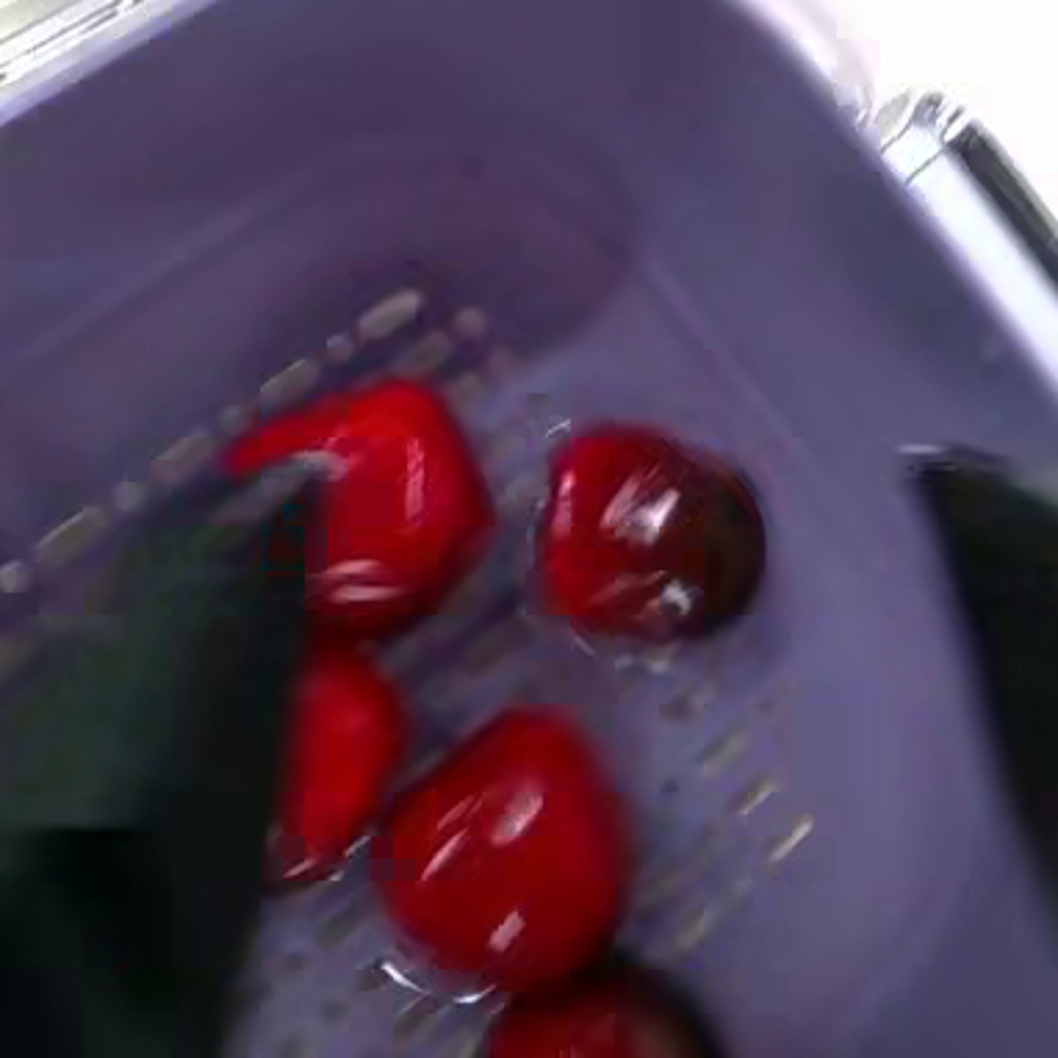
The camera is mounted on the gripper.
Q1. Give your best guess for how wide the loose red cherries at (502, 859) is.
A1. 3 cm

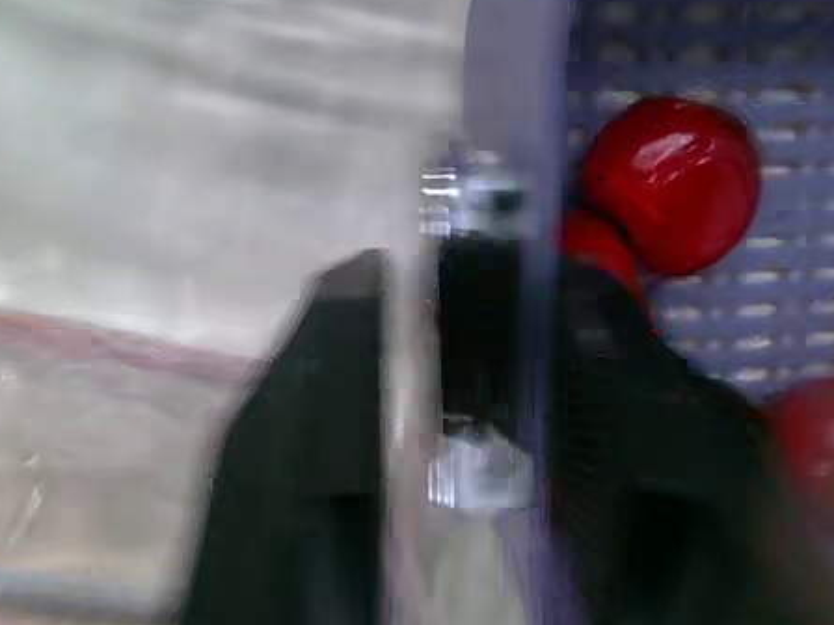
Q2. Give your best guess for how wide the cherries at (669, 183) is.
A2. 3 cm

